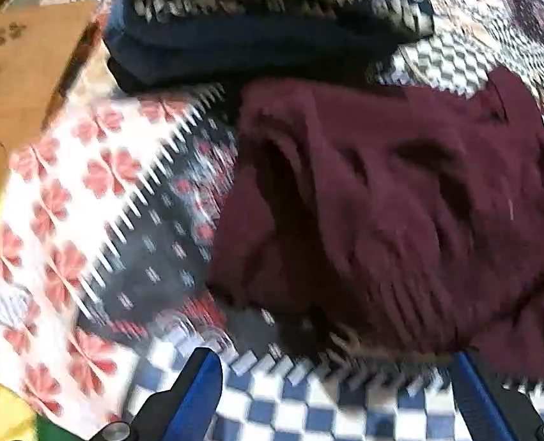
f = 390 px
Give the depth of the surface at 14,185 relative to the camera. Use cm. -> Somewhere near 24.0 cm.
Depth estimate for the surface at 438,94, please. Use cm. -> It's about 31.5 cm away.
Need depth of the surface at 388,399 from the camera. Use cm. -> Around 17.2 cm.
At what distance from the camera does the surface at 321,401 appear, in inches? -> Its depth is about 7.0 in.
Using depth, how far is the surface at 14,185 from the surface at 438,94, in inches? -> The distance is about 13.8 in.
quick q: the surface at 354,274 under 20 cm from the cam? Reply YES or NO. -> YES.
